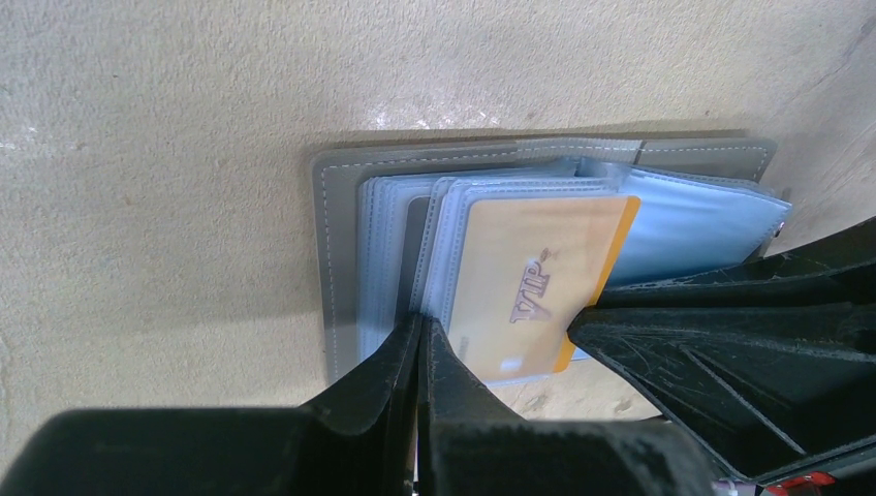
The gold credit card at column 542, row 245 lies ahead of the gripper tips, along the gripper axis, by 12mm.
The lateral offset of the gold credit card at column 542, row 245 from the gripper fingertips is 38mm to the right.
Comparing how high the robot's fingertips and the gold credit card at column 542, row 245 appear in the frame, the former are lower.
